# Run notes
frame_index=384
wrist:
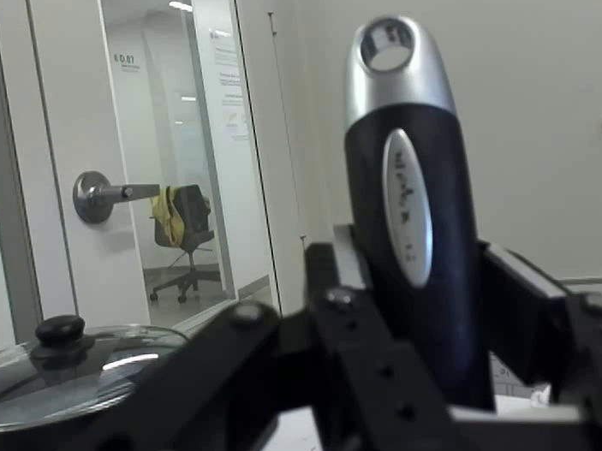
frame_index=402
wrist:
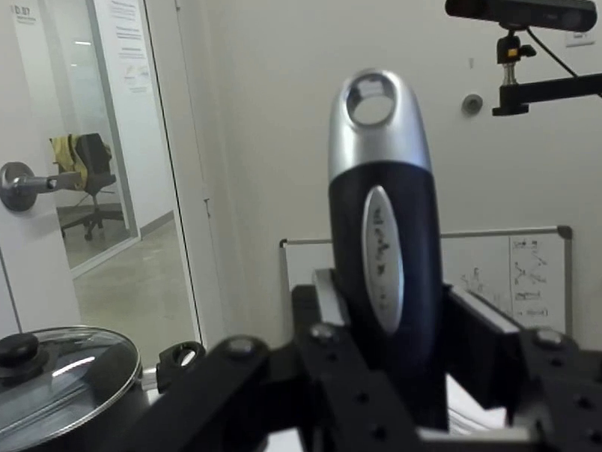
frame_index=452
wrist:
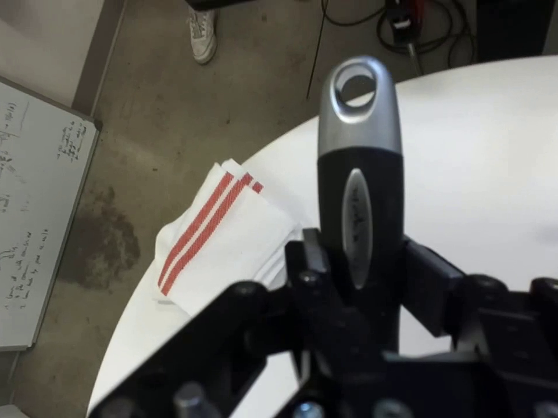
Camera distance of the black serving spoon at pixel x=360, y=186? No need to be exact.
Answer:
143 mm
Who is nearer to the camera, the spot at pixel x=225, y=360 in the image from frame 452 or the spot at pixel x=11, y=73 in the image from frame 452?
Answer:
the spot at pixel x=225, y=360 in the image from frame 452
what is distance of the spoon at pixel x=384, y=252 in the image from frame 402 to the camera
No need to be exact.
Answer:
144 mm
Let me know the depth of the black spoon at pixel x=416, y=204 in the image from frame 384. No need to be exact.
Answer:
143 mm
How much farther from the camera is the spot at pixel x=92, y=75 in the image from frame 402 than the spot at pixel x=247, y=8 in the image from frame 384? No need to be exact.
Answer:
2366 mm
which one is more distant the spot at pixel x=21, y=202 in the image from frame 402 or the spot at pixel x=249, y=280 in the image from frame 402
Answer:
the spot at pixel x=249, y=280 in the image from frame 402
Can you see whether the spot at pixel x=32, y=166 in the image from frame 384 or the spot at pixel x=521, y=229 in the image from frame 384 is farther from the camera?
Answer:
the spot at pixel x=521, y=229 in the image from frame 384
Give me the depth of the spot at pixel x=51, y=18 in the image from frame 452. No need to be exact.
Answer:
1585 mm
